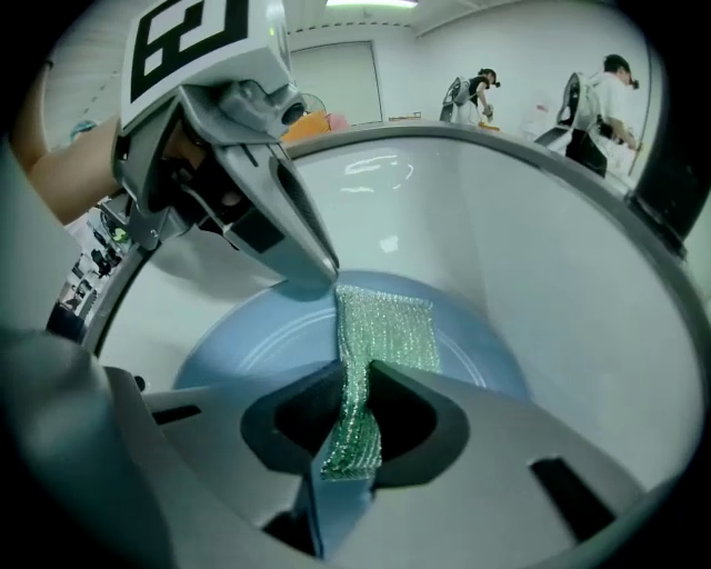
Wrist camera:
Tell me which of the point at [402, 147] and the point at [302, 135] is more distant from the lens.
Answer: The point at [302, 135]
Measure the point at [454, 171] to the point at [302, 135], straight line. Answer in millimeters.
Answer: 1354 mm
Estimate how far from the lens the point at [324, 159] is. Answer in millimeters.
Answer: 162 mm
Say the depth of the point at [429, 131]. Answer in millimeters.
Answer: 140 mm
ok so the point at [406, 168] and the point at [454, 171], which one is further away from the camera in this shot
Answer: The point at [406, 168]
Could you work out the distance between the point at [402, 147] and the point at [406, 168]? Answer in millimeters.
Answer: 27 mm
How far is the point at [402, 145] away from the point at [429, 131]? Answer in millimeters.
Answer: 35 mm
80 mm: is the point at [402, 145] farther than that from the camera? (yes/no)
Answer: Yes
